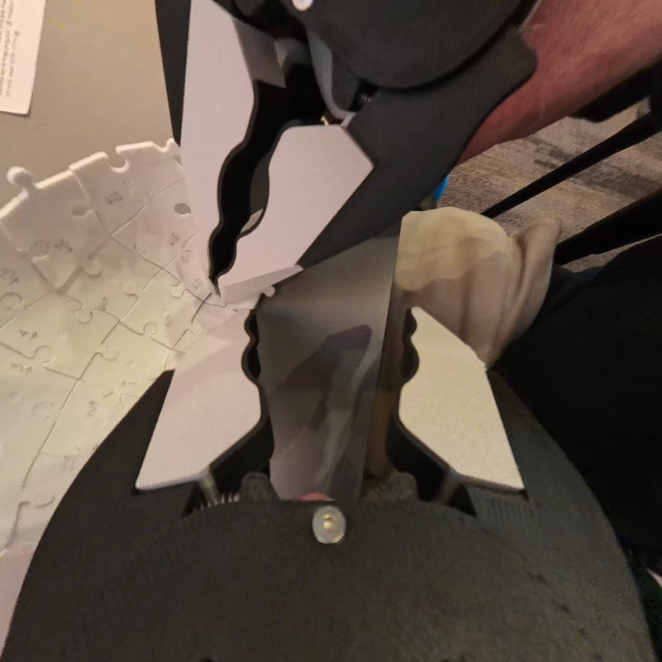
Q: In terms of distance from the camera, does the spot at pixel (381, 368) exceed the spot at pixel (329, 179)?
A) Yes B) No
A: A) Yes
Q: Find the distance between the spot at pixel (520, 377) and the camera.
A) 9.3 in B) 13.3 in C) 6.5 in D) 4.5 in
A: C) 6.5 in
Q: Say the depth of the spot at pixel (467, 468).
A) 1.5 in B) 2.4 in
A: B) 2.4 in
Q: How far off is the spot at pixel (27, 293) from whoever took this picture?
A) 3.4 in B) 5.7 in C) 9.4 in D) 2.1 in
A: A) 3.4 in
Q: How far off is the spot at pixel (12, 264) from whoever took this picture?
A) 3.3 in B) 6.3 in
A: A) 3.3 in
